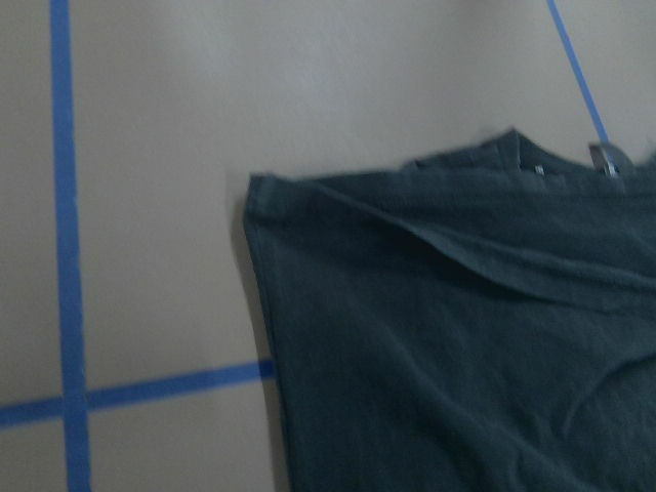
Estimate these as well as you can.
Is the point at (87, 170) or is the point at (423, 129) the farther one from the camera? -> The point at (423, 129) sits farther back.
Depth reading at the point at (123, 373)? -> Its depth is about 0.219 meters.
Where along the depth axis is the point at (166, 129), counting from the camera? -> It's 0.258 meters away.
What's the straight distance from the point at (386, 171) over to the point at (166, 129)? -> About 0.130 meters, straight-line.
